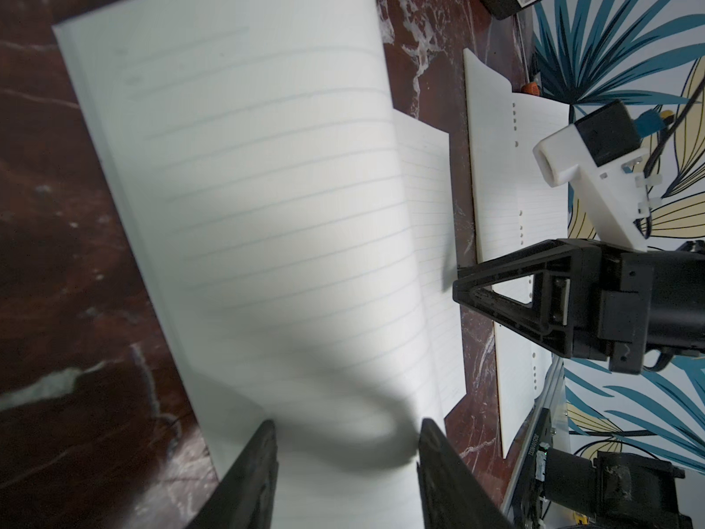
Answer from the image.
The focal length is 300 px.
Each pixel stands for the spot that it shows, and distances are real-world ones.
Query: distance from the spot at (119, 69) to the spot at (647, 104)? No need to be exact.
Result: Between the spot at (119, 69) and the spot at (647, 104), the distance is 74 cm.
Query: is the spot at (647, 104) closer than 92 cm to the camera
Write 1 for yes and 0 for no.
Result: 1
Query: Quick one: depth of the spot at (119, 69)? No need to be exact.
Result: The distance from the camera to the spot at (119, 69) is 8 cm.
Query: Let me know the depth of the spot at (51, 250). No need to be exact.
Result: Relative to the camera, the spot at (51, 250) sits at a depth of 8 cm.
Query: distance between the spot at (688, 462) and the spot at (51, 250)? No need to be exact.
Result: The real-world distance between the spot at (688, 462) and the spot at (51, 250) is approximately 94 cm.
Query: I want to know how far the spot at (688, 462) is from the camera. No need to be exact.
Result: Seen from the camera, the spot at (688, 462) lies at a depth of 57 cm.
